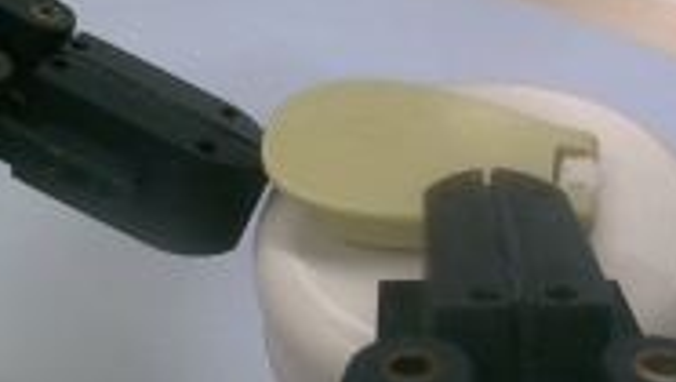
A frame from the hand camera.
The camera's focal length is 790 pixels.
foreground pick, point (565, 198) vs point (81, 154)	point (565, 198)
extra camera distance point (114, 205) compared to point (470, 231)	48 mm
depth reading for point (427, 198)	97 mm
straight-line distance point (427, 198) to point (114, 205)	63 mm
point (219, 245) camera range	141 mm
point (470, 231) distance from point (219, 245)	63 mm
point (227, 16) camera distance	447 mm
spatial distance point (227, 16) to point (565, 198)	376 mm
